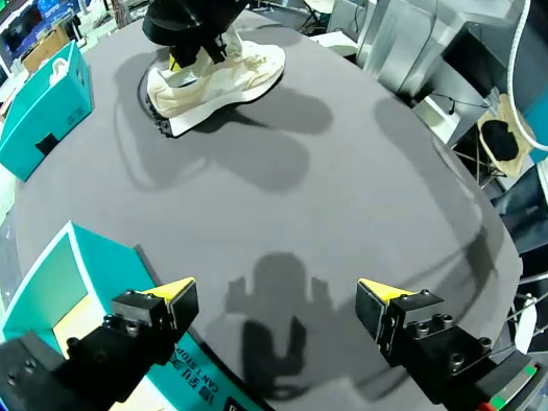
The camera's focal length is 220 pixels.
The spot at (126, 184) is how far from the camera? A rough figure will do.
31 cm
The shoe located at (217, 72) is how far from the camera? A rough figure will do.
30 cm
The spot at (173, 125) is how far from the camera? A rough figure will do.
33 cm
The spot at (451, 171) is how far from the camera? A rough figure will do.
36 cm
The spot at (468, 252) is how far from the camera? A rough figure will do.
30 cm
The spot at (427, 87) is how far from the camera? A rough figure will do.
83 cm
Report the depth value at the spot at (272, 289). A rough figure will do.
27 cm
